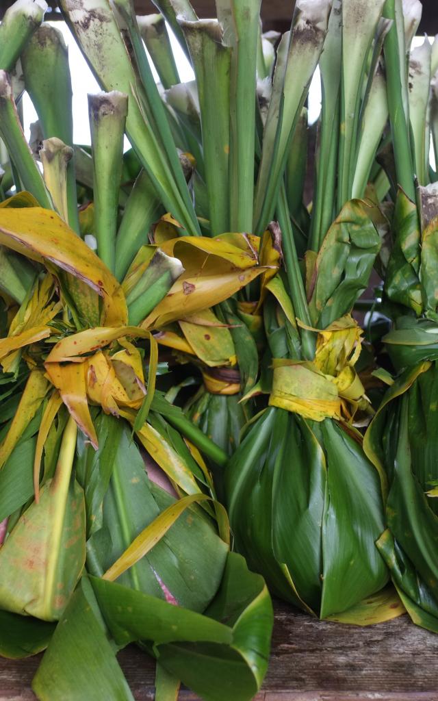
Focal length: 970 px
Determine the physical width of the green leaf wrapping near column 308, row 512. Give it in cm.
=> 14.8 cm.
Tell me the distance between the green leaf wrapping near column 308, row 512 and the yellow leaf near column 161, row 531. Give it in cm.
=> 13.8 cm.
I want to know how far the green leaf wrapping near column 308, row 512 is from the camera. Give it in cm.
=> 90.2 cm.
